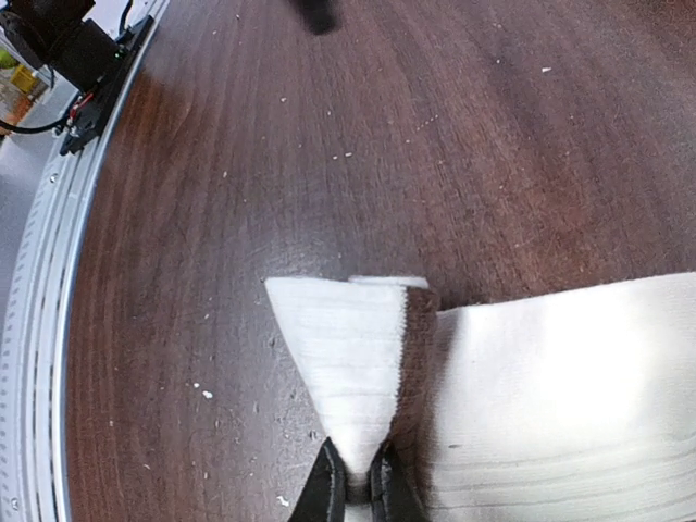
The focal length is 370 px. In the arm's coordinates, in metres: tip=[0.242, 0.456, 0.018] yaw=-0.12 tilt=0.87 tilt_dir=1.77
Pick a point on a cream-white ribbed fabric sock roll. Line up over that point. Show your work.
Cream-white ribbed fabric sock roll: at (557, 418)
Where the gripper would land: (359, 456)
Gap right in the picture ≈ 0.055 m
Gap up in the picture ≈ 0.007 m
Picture right, in the arm's axes = (cos(yaw), sin(yaw)) = (cos(-0.12), sin(-0.12)) = (0.993, -0.120)
Picture up, in the arm's axes = (-sin(yaw), cos(yaw)) = (0.120, 0.993)
Move = gap right * picture right + gap up * picture up = 0.055 * (0.993, -0.120) + 0.007 * (0.120, 0.993) = (0.055, 0.000) m
New position = tip + move = (0.242, 0.456) + (0.055, 0.000) = (0.297, 0.456) m
Distance to move = sqrt(0.055^2 + 0.000^2) = 0.055 m
Already lined up (within 0.02 m)? 0.055 >= 0.02, so no
